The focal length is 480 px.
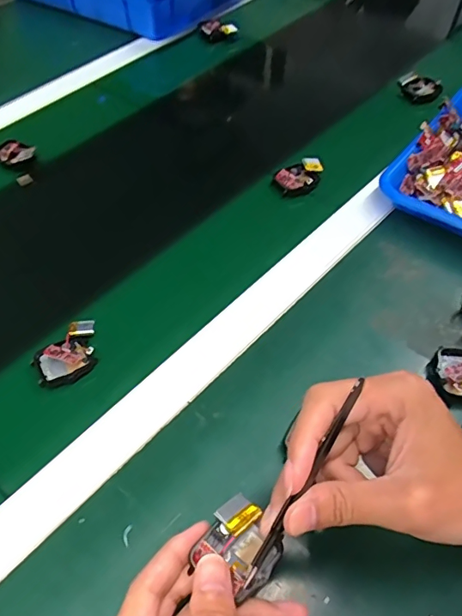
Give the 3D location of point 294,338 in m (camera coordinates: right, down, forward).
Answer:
(0.053, 0.027, 0.407)

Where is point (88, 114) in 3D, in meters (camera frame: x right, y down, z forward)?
(-0.193, -0.257, 0.662)

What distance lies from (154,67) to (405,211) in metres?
0.488

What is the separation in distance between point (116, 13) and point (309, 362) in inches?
25.08

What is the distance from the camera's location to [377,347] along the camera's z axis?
403 millimetres

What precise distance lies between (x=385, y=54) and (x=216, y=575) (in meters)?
1.016

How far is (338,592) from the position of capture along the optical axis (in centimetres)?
28.9

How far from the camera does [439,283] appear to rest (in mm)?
453

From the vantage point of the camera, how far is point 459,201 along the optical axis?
18.85 inches

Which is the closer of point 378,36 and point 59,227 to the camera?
point 378,36

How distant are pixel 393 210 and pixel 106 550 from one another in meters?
0.407

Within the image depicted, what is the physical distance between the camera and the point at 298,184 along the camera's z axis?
527mm

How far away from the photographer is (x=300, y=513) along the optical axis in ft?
0.746

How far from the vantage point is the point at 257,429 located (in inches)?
13.98

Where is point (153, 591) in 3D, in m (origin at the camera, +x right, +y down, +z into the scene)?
(-0.038, 0.139, 0.221)

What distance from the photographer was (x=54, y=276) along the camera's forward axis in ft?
4.530

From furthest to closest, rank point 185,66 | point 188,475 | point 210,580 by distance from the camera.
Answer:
point 185,66 > point 188,475 > point 210,580

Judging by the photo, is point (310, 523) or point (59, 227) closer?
point (310, 523)

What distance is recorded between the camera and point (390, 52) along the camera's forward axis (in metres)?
0.972

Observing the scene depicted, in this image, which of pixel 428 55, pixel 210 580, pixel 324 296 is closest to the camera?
pixel 210 580

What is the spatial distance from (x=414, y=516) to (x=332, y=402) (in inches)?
2.47

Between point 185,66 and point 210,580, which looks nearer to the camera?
point 210,580

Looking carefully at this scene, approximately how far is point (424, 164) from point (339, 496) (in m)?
0.393
